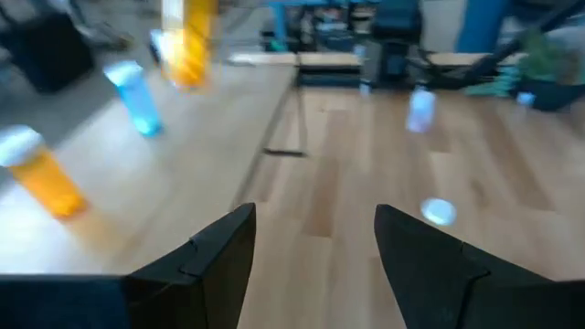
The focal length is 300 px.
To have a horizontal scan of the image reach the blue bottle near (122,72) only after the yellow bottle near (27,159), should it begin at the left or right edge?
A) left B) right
A
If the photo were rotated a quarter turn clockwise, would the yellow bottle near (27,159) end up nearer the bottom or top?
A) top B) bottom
A
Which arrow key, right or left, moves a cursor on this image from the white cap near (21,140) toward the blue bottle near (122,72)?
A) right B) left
A
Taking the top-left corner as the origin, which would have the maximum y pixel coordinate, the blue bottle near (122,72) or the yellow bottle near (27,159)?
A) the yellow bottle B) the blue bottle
A
